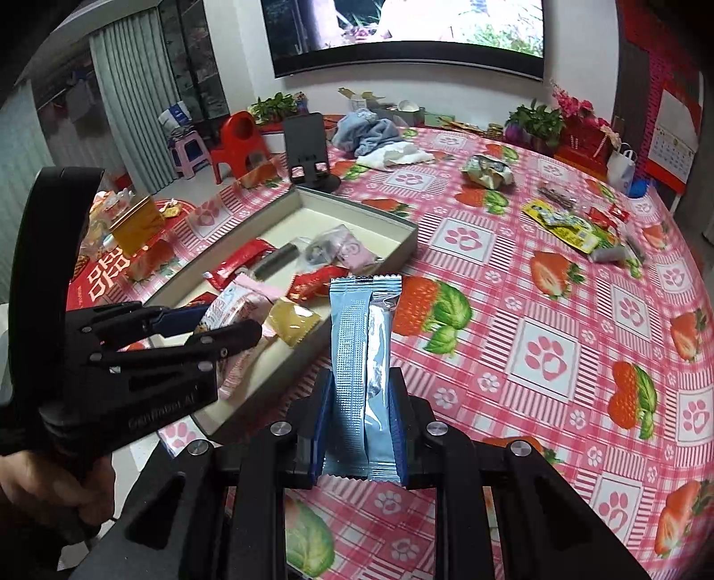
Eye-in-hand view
Find the depth of the black phone stand. No need to be exact. Not visible? Then just say NOT_FOUND.

37 cm

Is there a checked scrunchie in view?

no

Camera distance of point [201, 183]? No need to be exact.

203 cm

Camera-to-point [324, 278] range? No need to be exact.

26 cm

